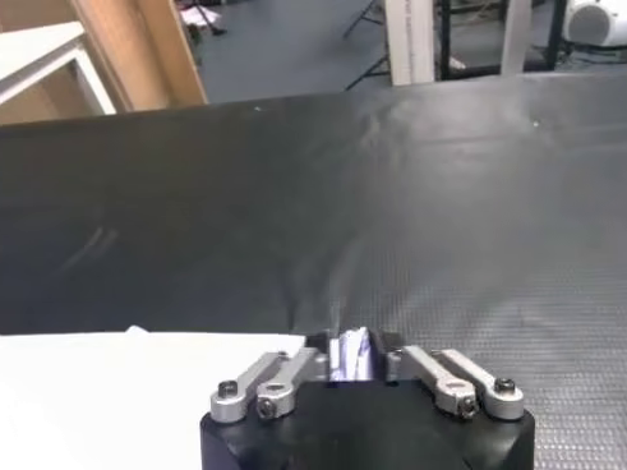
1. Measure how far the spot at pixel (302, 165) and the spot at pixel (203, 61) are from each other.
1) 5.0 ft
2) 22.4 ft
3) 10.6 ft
3
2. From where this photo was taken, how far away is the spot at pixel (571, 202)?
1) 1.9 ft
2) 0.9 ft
2
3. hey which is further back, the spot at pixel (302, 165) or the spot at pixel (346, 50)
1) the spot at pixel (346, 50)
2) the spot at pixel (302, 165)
1
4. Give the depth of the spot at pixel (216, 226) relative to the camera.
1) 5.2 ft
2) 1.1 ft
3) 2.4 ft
2
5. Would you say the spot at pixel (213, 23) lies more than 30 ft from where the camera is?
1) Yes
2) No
2
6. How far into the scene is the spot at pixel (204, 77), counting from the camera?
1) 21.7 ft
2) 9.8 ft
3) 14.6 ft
2
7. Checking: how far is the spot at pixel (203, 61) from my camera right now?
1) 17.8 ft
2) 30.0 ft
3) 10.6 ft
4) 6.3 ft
3
